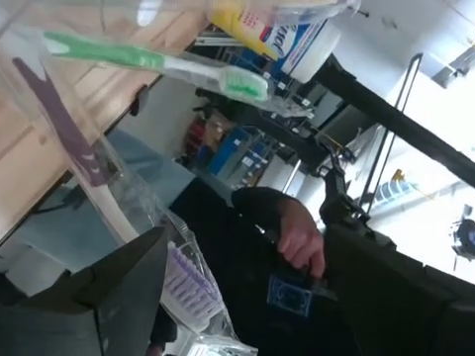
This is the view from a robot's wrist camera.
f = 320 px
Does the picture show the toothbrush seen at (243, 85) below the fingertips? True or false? false
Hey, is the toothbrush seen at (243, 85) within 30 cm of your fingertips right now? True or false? true
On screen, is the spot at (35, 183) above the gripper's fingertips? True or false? true
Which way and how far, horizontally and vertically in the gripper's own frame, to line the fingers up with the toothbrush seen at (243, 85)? 0.3 cm right, 4.4 cm up
